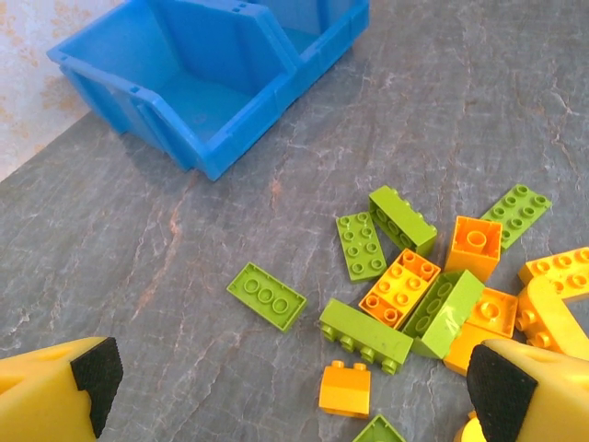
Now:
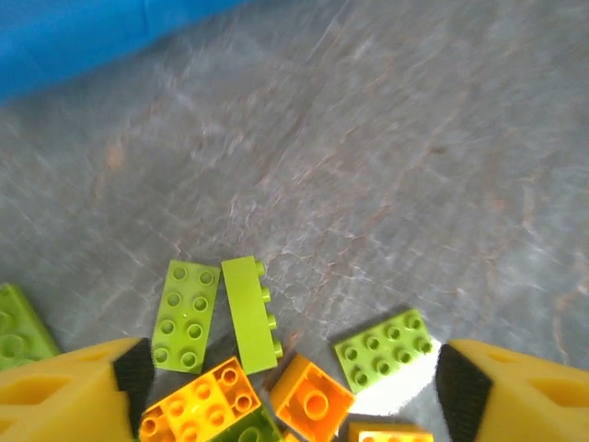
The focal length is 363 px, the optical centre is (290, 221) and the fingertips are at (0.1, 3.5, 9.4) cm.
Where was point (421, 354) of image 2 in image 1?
[540, 204]
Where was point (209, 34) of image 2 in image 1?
[297, 113]
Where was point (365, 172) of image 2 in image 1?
[431, 133]
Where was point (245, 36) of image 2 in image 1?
[318, 105]
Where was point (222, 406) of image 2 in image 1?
[414, 277]
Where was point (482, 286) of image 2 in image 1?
[562, 158]
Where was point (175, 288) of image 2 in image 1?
[346, 229]
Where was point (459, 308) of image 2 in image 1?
[554, 177]
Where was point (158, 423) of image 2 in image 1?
[378, 299]
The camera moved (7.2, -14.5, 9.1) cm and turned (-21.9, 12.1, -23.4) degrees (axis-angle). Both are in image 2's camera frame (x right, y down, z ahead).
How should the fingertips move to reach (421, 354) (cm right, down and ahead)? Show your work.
Same point in image 1: (540, 204)
Lens distortion: small
Corrected for the turn = (540, 204) rotated by (21.9, -12.1, 23.4) degrees = (463, 153)
Disparity in y = 153 - 354 = -201 px
Pixels from centre = 153 - 221 = -68 px
Depth = (focal length * move down - pixels from centre * move ahead) / disparity = (363 * (-14.5) - (-68) * 9.1) / (-201) = (-5263.5 - (-618.8)) / (-201) = -4644.7 / (-201) = 23.1 cm
Right of the camera = (x - centre x) * depth / focal length = (421 - 290) * 23.1 / 363 = 8.3 cm
Down from the camera = (y - centre y) * depth / focal length = (354 - 221) * 23.1 / 363 = 8.5 cm
From the fingertips = (right, down, depth) - fingertips = (8.3, 8.5, 23.1) - (0.1, 3.5, 9.4) = (8.2, 5.0, 13.7) cm
Would the fingertips close on that exact spot? no
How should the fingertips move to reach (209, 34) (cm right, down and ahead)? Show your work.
Same point in image 1: (297, 113)
Lens distortion: small
Corrected for the turn = (297, 113) rotated by (21.9, -12.1, 23.4) degrees = (299, -66)
Disparity in y = -66 - 34 = -100 px
Pixels from centre = -66 - 221 = -287 px
Depth = (focal length * move down - pixels from centre * move ahead) / disparity = (363 * (-14.5) - (-287) * 9.1) / (-100) = (-5263.5 - (-2611.7)) / (-100) = -2651.8 / (-100) = 26.5 cm
Right of the camera = (x - centre x) * depth / focal length = (209 - 290) * 26.5 / 363 = -5.9 cm
Down from the camera = (y - centre y) * depth / focal length = (34 - 221) * 26.5 / 363 = -13.7 cm
From the fingertips = (right, down, depth) - fingertips = (-5.9, -13.7, 26.5) - (0.1, 3.5, 9.4) = (-6.0, -17.2, 17.1) cm
Would the fingertips close on that exact spot? no
